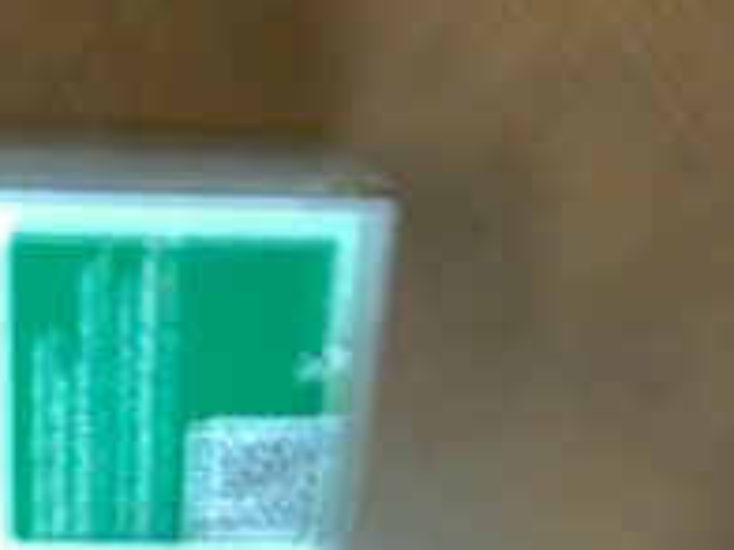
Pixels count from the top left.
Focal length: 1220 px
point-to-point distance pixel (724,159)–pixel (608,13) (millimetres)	24
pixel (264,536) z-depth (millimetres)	127
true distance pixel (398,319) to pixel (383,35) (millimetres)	35
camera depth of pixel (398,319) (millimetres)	155
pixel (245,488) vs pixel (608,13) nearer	pixel (245,488)
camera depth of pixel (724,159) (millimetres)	155
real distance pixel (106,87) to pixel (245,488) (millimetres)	50
